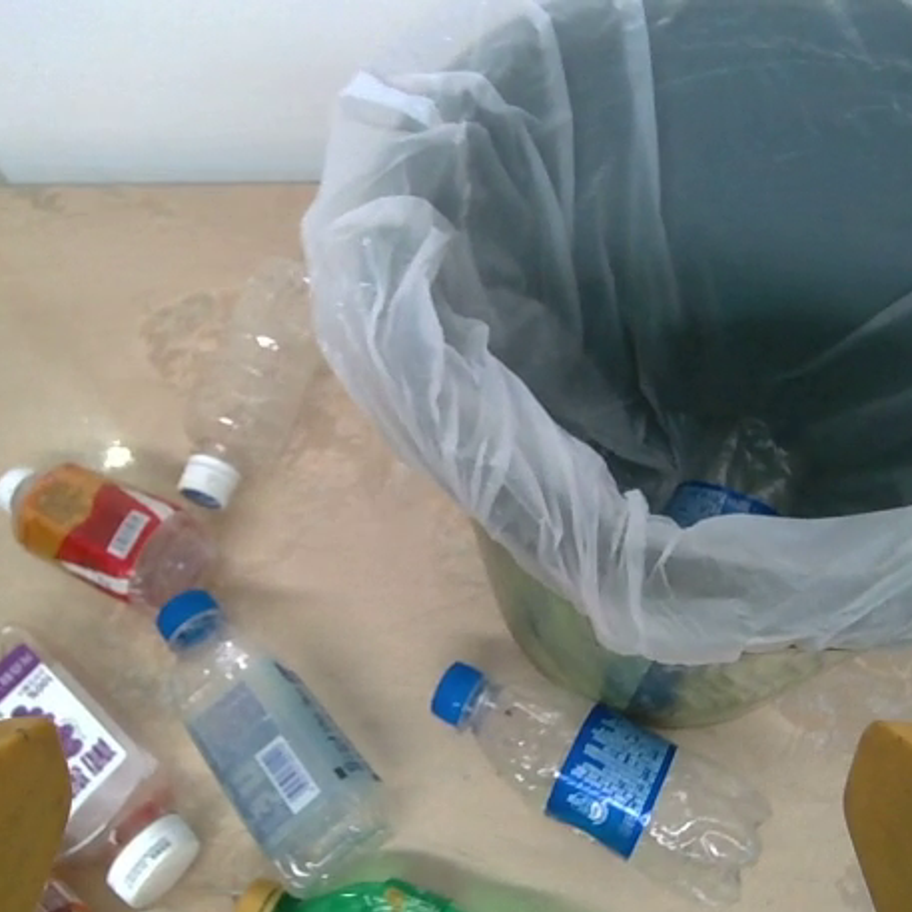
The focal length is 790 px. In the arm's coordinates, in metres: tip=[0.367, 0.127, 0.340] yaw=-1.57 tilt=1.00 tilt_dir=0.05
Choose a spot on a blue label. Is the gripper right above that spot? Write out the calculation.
Blue label: at (617, 767)
Going straight down, the gripper lands at: (516, 888)
Error right in the image ≈ 0.047 m
Error up in the image ≈ 0.044 m
Image right, in the arm's axes = (cos(yaw), sin(yaw)) = (cos(-1.57), sin(-1.57)) = (0.001, -1.000)
Image up, in the arm's axes = (-sin(yaw), cos(yaw)) = (1.000, 0.001)
Move = error right * image right + error up * image up = 0.047 * (0.001, -1.000) + 0.044 * (1.000, 0.001) = (0.044, -0.047) m
Target = tip + move = (0.367, 0.127) + (0.044, -0.047) = (0.411, 0.080) m
Distance to move = sqrt(0.044^2 + (-0.047)^2) = 0.064 m
Lined up (within 0.02 m)? 0.064 >= 0.02, so no
